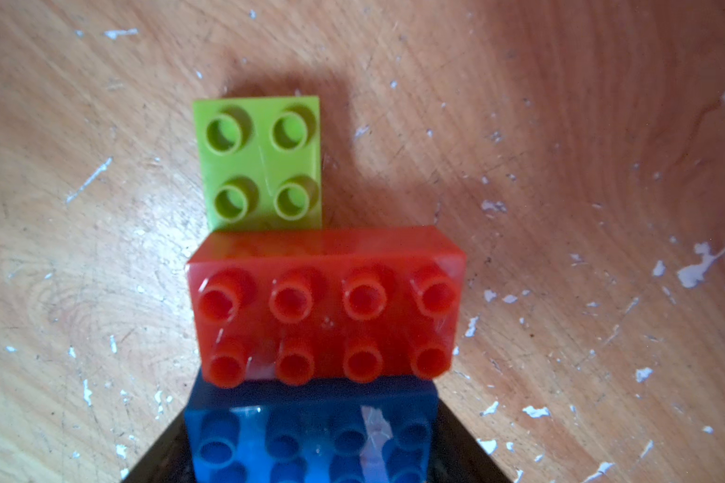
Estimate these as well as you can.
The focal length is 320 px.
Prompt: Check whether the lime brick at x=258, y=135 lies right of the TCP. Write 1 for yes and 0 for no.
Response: 0

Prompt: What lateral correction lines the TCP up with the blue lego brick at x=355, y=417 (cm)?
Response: 0.9 cm right.

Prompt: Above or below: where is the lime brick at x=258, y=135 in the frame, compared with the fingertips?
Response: Above.

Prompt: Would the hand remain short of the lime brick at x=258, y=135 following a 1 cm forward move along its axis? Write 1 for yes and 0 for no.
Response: 1

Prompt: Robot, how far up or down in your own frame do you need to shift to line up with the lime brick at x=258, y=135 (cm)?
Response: 7.4 cm up.

